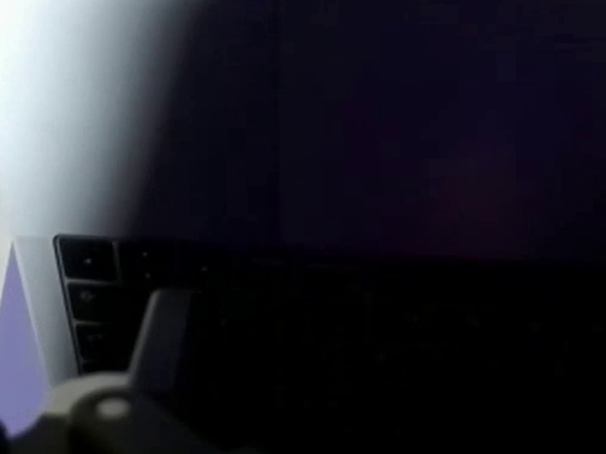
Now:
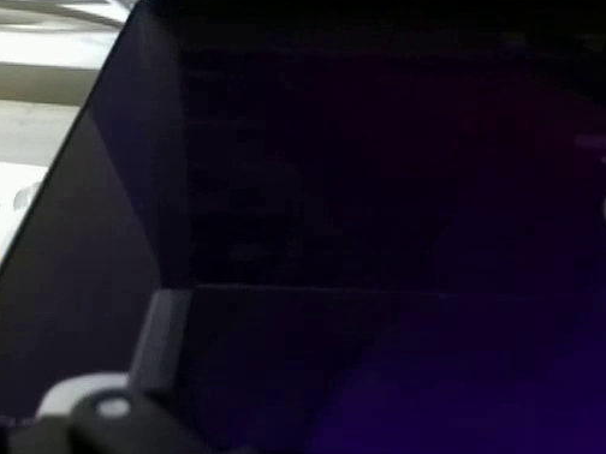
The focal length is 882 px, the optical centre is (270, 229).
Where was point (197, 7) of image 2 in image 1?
out of view
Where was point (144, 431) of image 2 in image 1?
on the gripper
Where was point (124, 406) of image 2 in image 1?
on the gripper
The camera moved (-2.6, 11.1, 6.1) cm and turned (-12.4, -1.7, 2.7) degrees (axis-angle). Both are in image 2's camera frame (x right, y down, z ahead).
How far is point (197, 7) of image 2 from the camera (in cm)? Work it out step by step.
In image 1: out of view, so can't triangulate
Depth ≈ 31.3 cm
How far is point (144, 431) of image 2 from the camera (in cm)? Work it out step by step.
In image 1: it moves with the camera, so can't triangulate
Depth ≈ 11.0 cm
